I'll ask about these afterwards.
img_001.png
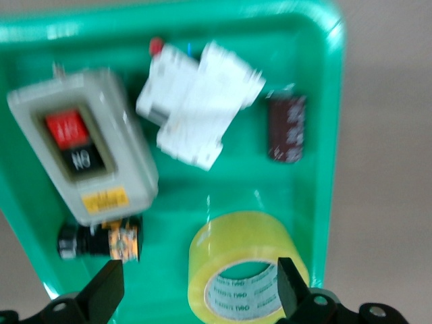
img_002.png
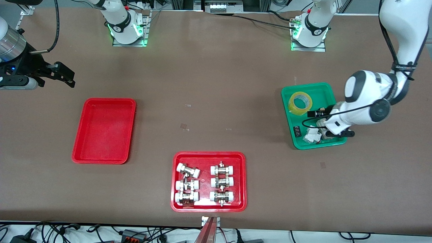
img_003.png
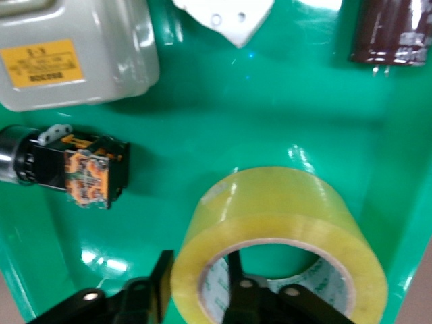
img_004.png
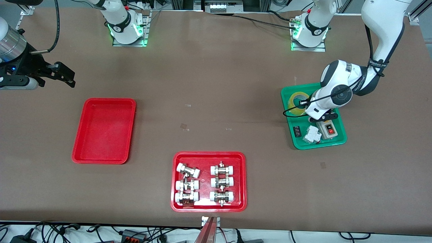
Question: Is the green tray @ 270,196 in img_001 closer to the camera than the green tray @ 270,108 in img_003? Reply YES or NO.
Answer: NO

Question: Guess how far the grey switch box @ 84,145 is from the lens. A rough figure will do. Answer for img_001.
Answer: about 16 cm

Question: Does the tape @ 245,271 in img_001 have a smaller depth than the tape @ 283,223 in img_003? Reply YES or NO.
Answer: NO

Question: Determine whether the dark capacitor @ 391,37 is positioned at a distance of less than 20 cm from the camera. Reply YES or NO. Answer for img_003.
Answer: YES

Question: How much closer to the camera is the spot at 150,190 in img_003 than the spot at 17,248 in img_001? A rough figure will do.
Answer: 8 cm

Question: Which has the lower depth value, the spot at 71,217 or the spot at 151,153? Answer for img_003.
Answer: the spot at 151,153

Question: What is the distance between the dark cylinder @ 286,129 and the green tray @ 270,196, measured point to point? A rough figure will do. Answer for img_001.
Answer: about 8 cm

